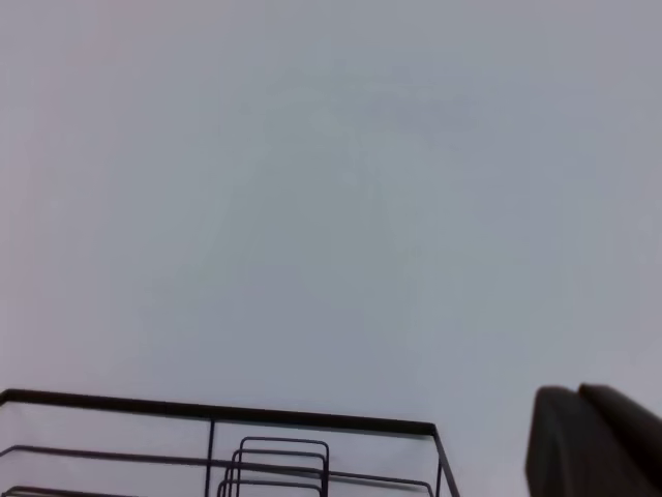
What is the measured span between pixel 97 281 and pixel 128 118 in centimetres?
15.3

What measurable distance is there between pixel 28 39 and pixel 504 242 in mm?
458

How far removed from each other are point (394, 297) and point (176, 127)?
252 mm

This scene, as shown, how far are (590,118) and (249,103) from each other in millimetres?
299

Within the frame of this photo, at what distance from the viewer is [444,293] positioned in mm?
584

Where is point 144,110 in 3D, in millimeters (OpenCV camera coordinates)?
(-157, -140, 565)

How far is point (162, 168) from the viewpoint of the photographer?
1.878ft

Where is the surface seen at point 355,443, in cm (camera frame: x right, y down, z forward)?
(3.3, 16.6, 59.3)

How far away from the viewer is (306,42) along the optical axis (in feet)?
1.80

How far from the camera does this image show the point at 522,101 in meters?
0.55

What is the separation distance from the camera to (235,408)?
59.0 cm

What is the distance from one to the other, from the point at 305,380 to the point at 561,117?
331mm

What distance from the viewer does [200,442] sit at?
0.61 meters

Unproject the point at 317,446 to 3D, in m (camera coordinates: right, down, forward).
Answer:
(-0.003, 0.170, 0.598)

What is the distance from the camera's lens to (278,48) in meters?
0.55

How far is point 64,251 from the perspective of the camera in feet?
1.92

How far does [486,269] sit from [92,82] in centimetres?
39.1

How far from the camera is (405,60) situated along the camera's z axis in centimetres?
54.9
